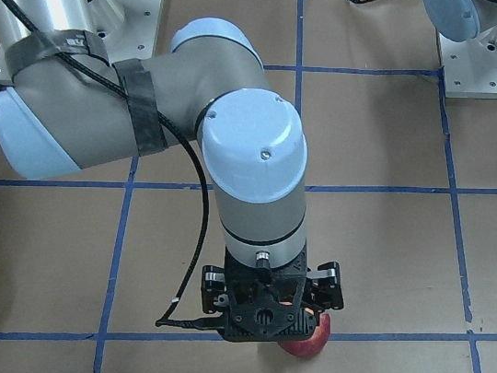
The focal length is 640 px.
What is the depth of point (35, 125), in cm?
50.0
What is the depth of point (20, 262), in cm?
89.3
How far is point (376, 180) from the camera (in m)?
0.98
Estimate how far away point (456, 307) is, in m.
0.89
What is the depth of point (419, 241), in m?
0.94
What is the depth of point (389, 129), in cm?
103.9
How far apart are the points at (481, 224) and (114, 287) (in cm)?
53.1
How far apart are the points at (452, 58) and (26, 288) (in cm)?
75.8
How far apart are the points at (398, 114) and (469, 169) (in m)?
0.15
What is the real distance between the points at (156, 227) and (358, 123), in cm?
35.8
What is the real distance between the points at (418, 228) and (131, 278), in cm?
41.5
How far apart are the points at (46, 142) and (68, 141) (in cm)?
1.6
